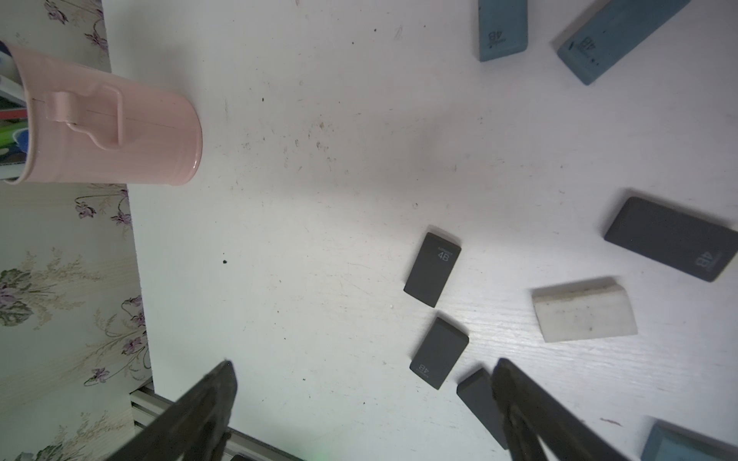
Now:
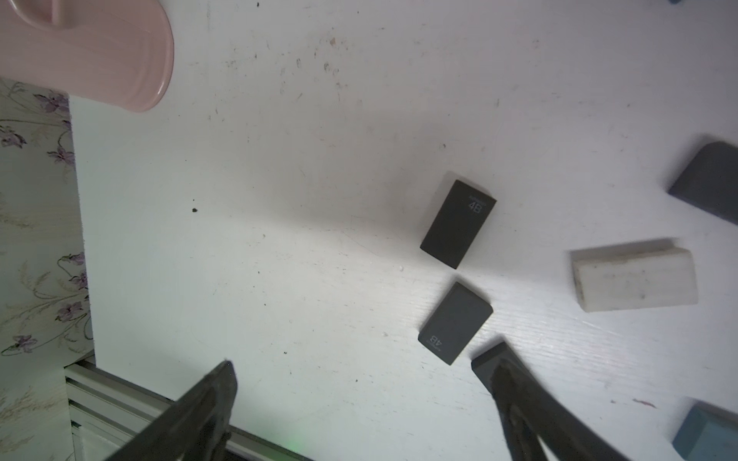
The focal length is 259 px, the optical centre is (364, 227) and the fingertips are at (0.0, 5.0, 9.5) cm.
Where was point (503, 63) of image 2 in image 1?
[457, 136]
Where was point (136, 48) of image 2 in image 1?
[175, 143]
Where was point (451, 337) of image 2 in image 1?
[436, 365]
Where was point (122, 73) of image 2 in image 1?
[165, 163]
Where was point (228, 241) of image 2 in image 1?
[252, 286]
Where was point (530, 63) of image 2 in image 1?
[478, 135]
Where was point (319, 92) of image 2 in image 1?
[314, 164]
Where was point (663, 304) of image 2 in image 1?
[608, 334]
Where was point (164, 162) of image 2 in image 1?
[200, 224]
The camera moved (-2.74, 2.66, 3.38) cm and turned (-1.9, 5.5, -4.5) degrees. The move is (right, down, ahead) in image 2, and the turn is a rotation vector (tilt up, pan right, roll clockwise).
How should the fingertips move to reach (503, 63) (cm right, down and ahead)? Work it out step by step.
In image 1: (457, 136)
Lens distortion: small
Corrected for the turn = (457, 136) rotated by (1.9, -5.5, 4.5) degrees = (438, 136)
Shift in y = 136 - 63 = 73 px
Pixels from centre = 136 - 227 = -91 px
Depth = (focal length * move down - pixels from centre * move ahead) / shift = (259 * 2.66 - (-91) * 3.38) / 73 = (688.94 - (-307.58)) / 73 = 996.52 / 73 = 13.7 cm
Right of the camera: about 7.4 cm
Down from the camera: about -8.1 cm
Offset = (right, down, depth) - fingertips = (7.4, -8.1, 13.7) - (0.0, 5.0, 9.5) = (7.4, -13.1, 4.2) cm
Between the fingers? no
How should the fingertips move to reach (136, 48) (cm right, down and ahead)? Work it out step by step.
In image 1: (175, 143)
Lens distortion: small
Corrected for the turn = (175, 143) rotated by (1.9, -5.5, 4.5) degrees = (140, 109)
Shift in y = 109 - 48 = 61 px
Pixels from centre = 109 - 227 = -118 px
Depth = (focal length * move down - pixels from centre * move ahead) / shift = (259 * 2.66 - (-118) * 3.38) / 61 = (688.94 - (-398.84)) / 61 = 1087.78 / 61 = 17.8 cm
Right of the camera: about -15.7 cm
Down from the camera: about -11.5 cm
Offset = (right, down, depth) - fingertips = (-15.7, -11.5, 17.8) - (0.0, 5.0, 9.5) = (-15.7, -16.5, 8.3) cm
Between the fingers? no
